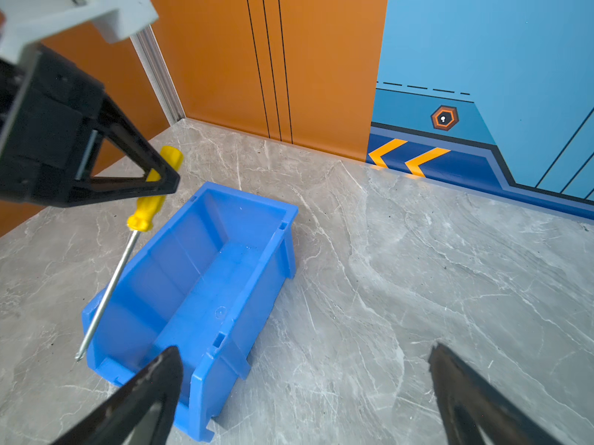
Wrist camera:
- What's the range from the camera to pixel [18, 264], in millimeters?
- 455 millimeters
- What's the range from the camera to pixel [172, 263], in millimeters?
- 341 millimeters
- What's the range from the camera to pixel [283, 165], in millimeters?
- 576 millimeters
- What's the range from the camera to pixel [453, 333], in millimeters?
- 316 millimeters
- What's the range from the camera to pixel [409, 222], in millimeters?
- 438 millimeters
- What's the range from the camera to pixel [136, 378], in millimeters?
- 79 millimeters
